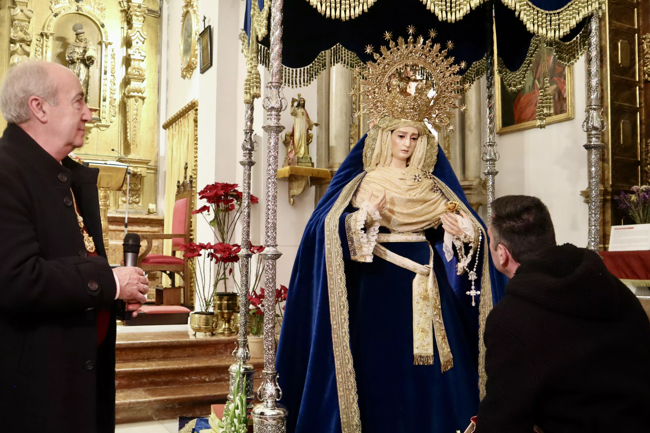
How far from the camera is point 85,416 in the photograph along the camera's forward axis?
5.30ft

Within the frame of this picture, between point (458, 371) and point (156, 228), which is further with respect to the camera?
point (156, 228)

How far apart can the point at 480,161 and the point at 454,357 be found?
163 inches

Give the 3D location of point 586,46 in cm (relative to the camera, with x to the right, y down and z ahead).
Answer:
(153, -99, 377)

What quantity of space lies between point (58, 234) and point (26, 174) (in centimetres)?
18

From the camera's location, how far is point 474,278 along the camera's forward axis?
10.1 ft

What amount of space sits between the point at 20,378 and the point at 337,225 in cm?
167

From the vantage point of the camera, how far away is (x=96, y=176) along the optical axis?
189 cm

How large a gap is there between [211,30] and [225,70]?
587mm

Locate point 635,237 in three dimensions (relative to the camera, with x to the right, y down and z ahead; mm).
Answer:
(2543, 176, 5229)

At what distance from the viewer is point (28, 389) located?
154 centimetres

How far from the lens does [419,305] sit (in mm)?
2911

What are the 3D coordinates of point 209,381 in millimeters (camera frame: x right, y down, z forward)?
(-969, 1388, 5131)

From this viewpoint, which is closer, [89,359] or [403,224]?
[89,359]

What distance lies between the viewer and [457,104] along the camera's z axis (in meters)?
3.39

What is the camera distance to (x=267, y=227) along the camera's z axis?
2.74 meters

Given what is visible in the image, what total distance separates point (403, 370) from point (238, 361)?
101 cm

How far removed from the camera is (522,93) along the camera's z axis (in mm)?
6770

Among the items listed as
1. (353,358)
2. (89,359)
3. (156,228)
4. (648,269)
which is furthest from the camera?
(156,228)

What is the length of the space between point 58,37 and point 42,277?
1000cm

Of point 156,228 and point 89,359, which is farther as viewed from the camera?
point 156,228

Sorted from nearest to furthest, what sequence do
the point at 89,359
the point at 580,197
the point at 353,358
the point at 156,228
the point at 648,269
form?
1. the point at 89,359
2. the point at 353,358
3. the point at 648,269
4. the point at 580,197
5. the point at 156,228

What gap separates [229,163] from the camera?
6.79m
